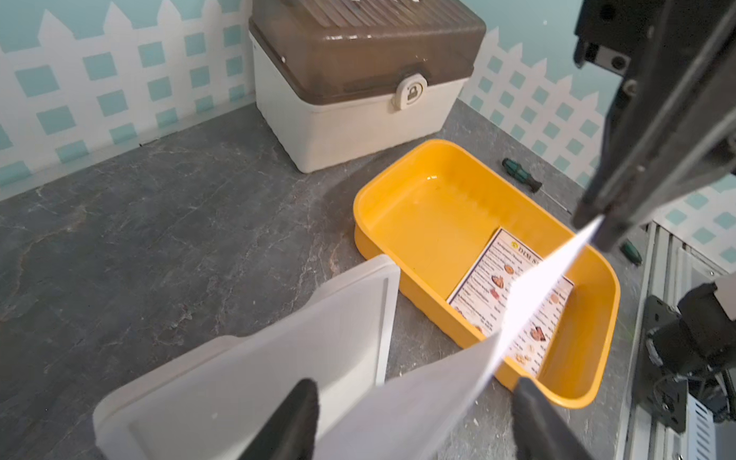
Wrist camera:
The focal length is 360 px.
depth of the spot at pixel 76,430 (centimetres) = 34.6
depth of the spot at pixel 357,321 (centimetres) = 24.8
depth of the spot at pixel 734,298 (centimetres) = 39.1
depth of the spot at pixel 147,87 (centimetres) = 52.7
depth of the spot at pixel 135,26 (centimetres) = 46.6
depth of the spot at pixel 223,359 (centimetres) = 18.8
